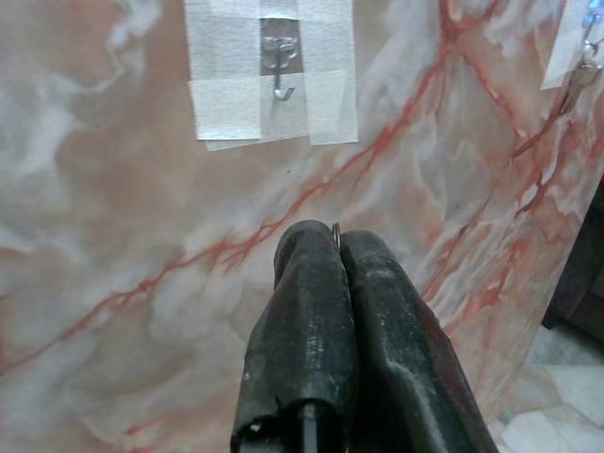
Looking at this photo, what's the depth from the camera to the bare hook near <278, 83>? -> 202 mm
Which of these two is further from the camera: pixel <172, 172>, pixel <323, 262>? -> pixel <172, 172>
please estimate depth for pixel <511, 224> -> 418 mm
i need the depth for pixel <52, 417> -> 217 mm
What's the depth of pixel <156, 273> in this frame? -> 212 mm
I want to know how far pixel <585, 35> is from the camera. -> 342 mm
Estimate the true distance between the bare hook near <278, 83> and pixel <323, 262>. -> 154 mm
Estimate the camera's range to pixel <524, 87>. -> 324 mm
